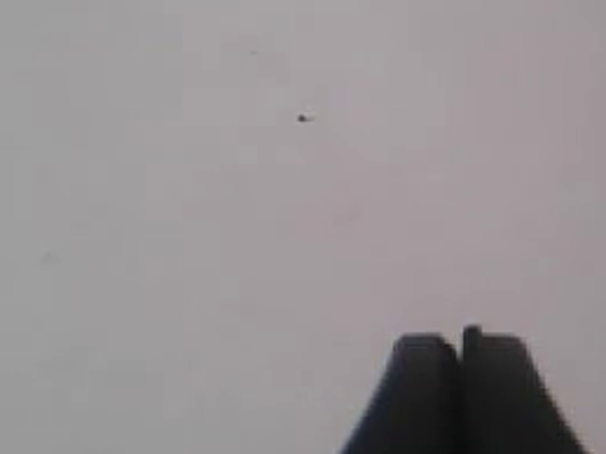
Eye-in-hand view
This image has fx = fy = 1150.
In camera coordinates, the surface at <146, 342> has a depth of 12 inches.
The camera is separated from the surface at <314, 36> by 14 inches.
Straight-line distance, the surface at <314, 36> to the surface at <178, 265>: 4 inches.
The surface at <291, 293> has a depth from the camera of 12 inches.
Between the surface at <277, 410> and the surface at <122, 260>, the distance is 3 inches.
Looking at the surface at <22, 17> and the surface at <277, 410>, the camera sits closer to the surface at <277, 410>.
